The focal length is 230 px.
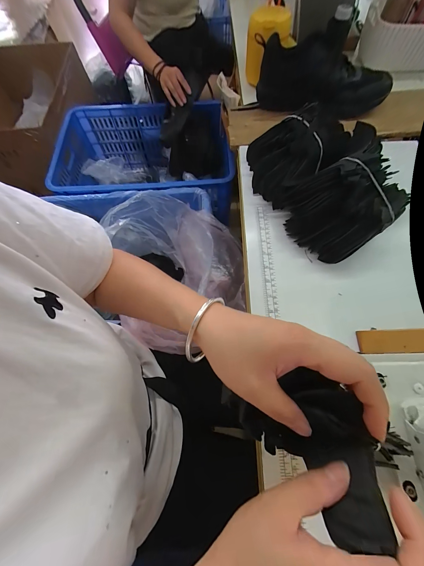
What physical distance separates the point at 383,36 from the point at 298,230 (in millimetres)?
580

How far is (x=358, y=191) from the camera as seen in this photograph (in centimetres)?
34.1

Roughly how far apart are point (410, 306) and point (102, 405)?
1.387 feet

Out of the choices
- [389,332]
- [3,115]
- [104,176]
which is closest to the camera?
[389,332]

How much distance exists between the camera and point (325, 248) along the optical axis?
37.0 cm

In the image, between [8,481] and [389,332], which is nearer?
[8,481]

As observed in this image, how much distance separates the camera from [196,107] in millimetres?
866

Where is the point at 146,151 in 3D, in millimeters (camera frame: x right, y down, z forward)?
(-287, -579, 1034)

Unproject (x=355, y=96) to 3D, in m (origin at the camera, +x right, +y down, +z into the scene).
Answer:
(0.297, -0.385, 0.484)

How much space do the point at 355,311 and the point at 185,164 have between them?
3.060 feet

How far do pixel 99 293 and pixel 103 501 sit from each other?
210 millimetres

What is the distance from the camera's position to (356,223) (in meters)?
0.348

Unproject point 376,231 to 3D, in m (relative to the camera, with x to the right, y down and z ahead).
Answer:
(0.245, -0.076, 0.349)

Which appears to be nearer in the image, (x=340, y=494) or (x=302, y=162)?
(x=340, y=494)

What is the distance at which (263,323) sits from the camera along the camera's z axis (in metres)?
0.183

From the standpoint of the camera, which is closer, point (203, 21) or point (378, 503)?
point (378, 503)

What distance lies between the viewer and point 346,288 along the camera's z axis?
1.218ft

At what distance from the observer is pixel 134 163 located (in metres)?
1.080

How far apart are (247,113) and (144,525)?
820mm

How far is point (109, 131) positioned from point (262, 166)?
2.664 ft

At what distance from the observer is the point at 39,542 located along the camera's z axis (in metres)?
0.145

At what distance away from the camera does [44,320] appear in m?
0.185

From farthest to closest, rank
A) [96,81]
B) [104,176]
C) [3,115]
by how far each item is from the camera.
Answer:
[96,81], [3,115], [104,176]
